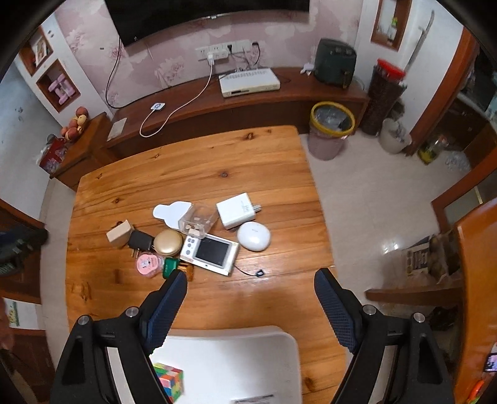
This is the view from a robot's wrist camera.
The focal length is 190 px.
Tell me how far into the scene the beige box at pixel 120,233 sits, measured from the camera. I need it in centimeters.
29.9
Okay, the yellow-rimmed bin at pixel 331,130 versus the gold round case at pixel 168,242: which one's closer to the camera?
gold round case
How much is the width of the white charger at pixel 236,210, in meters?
0.057
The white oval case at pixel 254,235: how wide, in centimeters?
5.6
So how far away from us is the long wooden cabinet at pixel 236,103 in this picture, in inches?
33.4
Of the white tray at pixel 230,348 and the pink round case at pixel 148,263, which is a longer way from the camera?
pink round case
